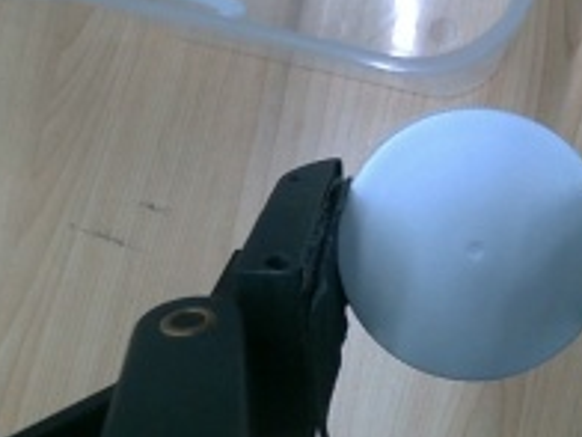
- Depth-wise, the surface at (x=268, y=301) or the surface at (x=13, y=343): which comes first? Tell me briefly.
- It's the surface at (x=268, y=301).
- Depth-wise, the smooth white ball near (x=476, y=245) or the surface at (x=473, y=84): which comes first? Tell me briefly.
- It's the smooth white ball near (x=476, y=245).
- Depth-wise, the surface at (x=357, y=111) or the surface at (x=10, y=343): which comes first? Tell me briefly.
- It's the surface at (x=357, y=111).
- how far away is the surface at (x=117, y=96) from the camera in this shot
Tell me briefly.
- 31.8 centimetres, roughly.
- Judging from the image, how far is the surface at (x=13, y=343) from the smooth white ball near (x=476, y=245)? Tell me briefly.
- Looks like 30.7 centimetres.
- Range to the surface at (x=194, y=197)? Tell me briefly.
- The surface at (x=194, y=197) sits about 30.9 centimetres away.
